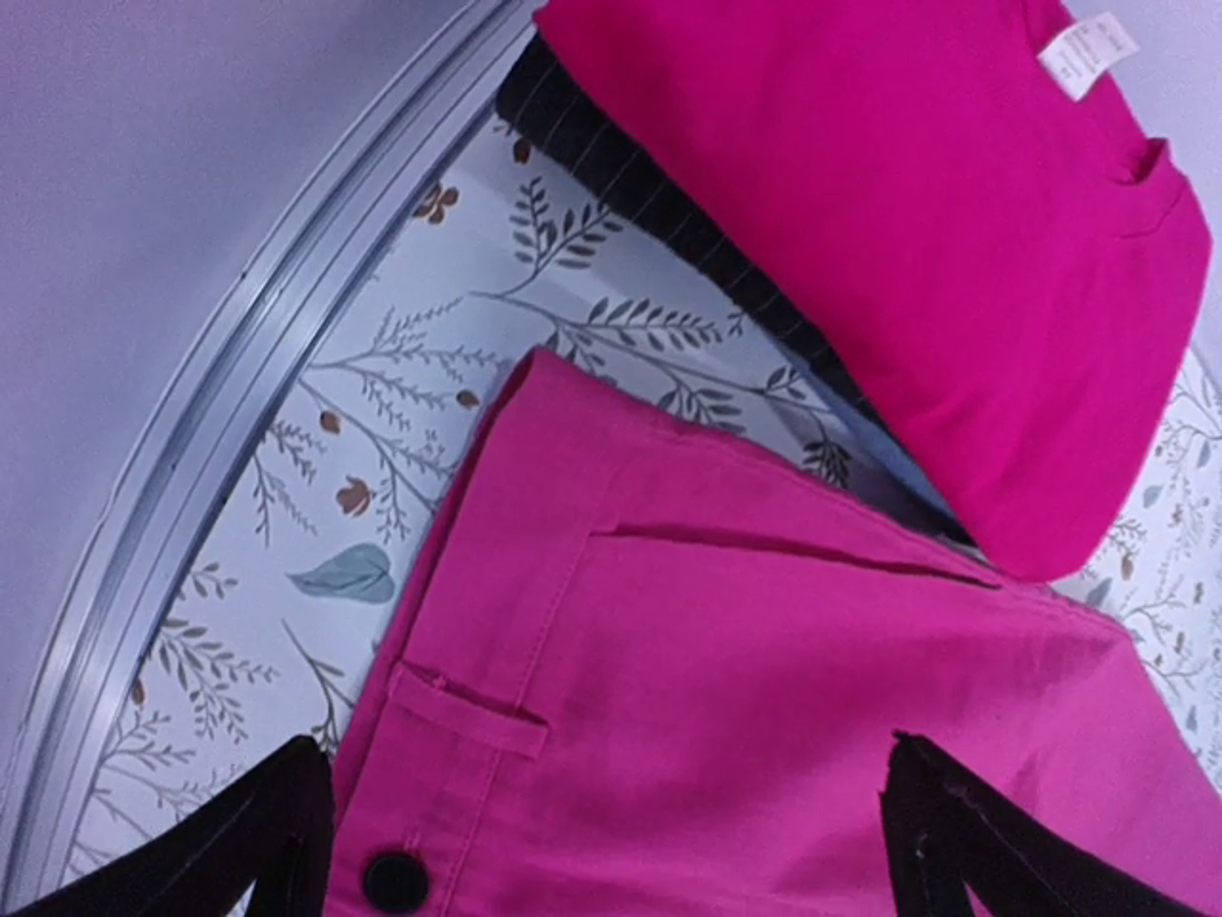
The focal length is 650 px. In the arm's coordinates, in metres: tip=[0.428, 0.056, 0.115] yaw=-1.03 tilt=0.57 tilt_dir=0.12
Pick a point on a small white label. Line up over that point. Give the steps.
Small white label: at (1093, 46)
Where the gripper would land: (524, 641)
Offset right in the picture ≈ 0.199 m
Offset up in the picture ≈ 0.213 m
Picture right, in the arm's axes = (cos(yaw), sin(yaw)) = (cos(-1.03), sin(-1.03)) = (0.515, -0.857)
Picture up, in the arm's axes = (-sin(yaw), cos(yaw)) = (0.857, 0.515)
Move = offset right · picture right + offset up · picture up = 0.199 · (0.515, -0.857) + 0.213 · (0.857, 0.515) = (0.285, -0.061) m
New position = tip + move = (0.428, 0.056) + (0.285, -0.061) = (0.713, -0.005) m
Length of the move = √(0.285² + (-0.061)²) = 0.291 m
Lined up before moving (within 0.02 m)? 0.291 ≥ 0.02, so no
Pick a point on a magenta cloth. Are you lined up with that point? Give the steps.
Magenta cloth: at (986, 237)
Where the gripper would land: (524, 641)
Offset right in the picture ≈ 0.127 m
Offset up in the picture ≈ 0.120 m
Picture right, in the arm's axes = (cos(yaw), sin(yaw)) = (cos(-1.03), sin(-1.03)) = (0.515, -0.857)
Picture up, in the arm's axes = (-sin(yaw), cos(yaw)) = (0.857, 0.515)
Move = offset right · picture right + offset up · picture up = 0.127 · (0.515, -0.857) + 0.120 · (0.857, 0.515) = (0.168, -0.047) m
New position = tip + move = (0.428, 0.056) + (0.168, -0.047) = (0.596, 0.009) m
Length of the move = √(0.168² + (-0.047)²) = 0.174 m
Lined up (within 0.02 m)? 0.174 ≥ 0.02, so no
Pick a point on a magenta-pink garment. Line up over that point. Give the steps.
Magenta-pink garment: at (655, 658)
Where the gripper would land: (524, 641)
Offset right in the picture ≈ 0.042 m
Offset up in the picture ≈ -0.008 m
Picture right, in the arm's axes = (cos(yaw), sin(yaw)) = (cos(-1.03), sin(-1.03)) = (0.515, -0.857)
Picture up, in the arm's axes = (-sin(yaw), cos(yaw)) = (0.857, 0.515)
Move = offset right · picture right + offset up · picture up = 0.042 · (0.515, -0.857) + (-0.008) · (0.857, 0.515) = (0.015, -0.040) m
New position = tip + move = (0.428, 0.056) + (0.015, -0.040) = (0.443, 0.016) m
Length of the move = √(0.015² + (-0.040)²) = 0.043 m
Lined up before moving (within 0.02 m)? 0.043 ≥ 0.02, so no
